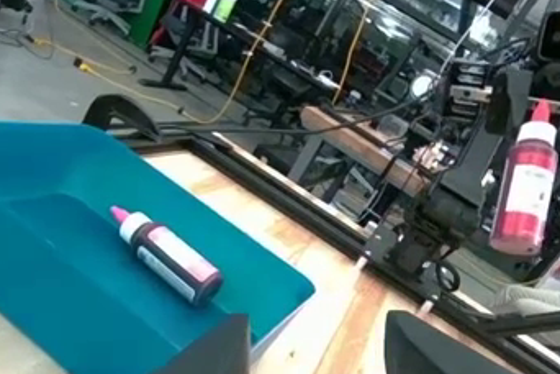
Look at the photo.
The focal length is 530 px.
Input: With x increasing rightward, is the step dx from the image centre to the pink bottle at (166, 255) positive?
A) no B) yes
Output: A) no
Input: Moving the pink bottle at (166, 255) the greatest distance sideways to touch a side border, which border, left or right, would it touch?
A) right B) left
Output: A) right
